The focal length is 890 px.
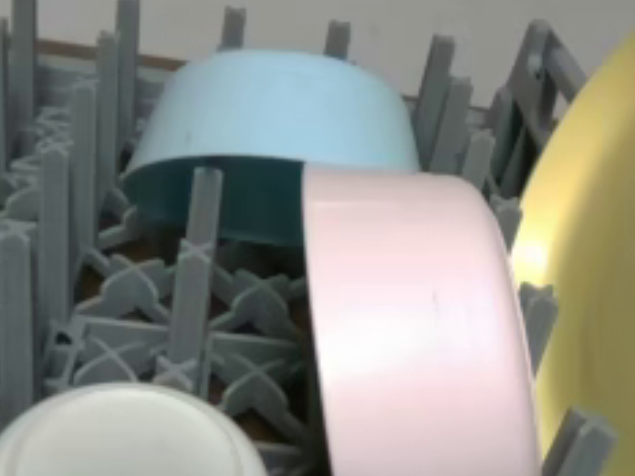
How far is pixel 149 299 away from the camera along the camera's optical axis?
0.354 metres

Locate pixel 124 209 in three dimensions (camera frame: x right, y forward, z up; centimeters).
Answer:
(-8.9, 40.5, 1.3)

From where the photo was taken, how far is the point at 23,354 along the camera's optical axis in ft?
0.919

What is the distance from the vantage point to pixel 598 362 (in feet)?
1.001

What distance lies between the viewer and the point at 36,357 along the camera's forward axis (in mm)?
285

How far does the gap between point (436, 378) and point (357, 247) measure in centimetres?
3.7

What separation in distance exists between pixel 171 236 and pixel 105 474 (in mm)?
236

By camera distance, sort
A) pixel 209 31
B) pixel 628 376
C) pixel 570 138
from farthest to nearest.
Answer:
1. pixel 209 31
2. pixel 570 138
3. pixel 628 376

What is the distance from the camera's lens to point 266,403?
1.061ft

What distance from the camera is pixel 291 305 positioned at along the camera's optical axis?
0.370 meters

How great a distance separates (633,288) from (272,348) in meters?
0.132

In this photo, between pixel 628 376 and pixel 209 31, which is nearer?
pixel 628 376

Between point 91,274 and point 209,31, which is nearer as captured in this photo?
point 91,274

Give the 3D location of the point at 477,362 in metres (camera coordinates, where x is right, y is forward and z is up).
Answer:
(0.038, 0.216, -0.029)

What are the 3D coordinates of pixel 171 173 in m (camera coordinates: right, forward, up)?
(-0.054, 0.324, 0.024)

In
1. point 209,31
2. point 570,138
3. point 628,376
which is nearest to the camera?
point 628,376

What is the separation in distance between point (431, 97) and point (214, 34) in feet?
0.674

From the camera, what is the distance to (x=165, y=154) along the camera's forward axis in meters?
0.299

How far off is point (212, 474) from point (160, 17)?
47.4 centimetres

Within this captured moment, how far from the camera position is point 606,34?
59.1cm

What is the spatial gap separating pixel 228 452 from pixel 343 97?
6.59 inches

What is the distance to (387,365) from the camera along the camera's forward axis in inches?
8.43
